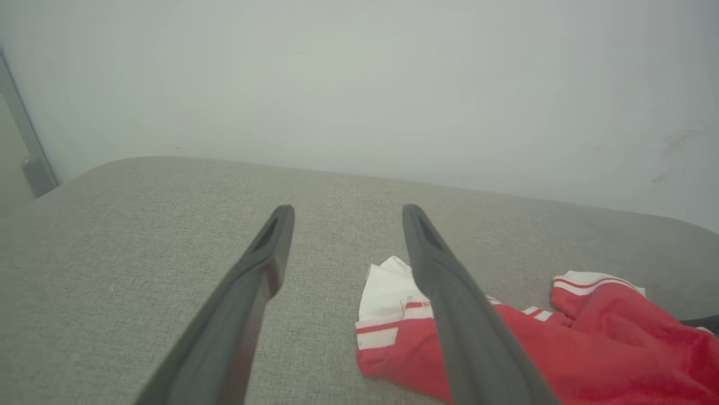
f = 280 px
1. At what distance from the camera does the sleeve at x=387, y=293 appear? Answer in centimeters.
about 20 centimetres
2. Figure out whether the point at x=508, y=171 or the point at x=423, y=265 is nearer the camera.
the point at x=423, y=265
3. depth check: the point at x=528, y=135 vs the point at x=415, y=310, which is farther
the point at x=528, y=135
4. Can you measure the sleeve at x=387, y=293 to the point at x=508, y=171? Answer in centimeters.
about 54 centimetres
